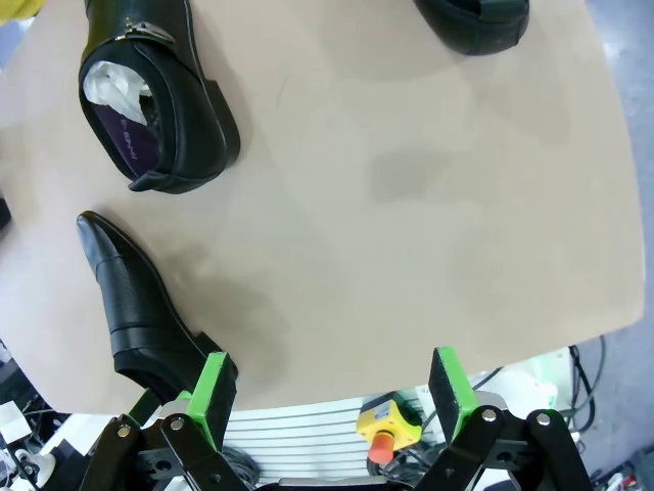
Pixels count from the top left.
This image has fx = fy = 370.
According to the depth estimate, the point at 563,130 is 9 inches from the camera.
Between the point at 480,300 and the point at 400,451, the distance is 17 inches.
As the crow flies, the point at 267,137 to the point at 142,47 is 5 inches.
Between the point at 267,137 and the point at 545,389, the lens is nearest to the point at 267,137.
